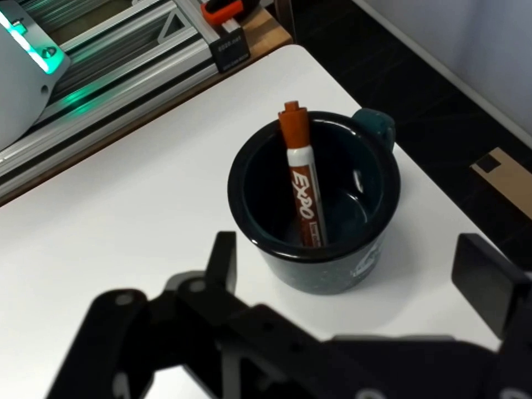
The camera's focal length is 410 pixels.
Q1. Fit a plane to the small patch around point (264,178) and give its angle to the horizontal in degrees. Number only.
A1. 79

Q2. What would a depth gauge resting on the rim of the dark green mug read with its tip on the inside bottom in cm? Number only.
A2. 7.9

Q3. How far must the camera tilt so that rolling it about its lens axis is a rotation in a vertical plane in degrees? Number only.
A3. 61

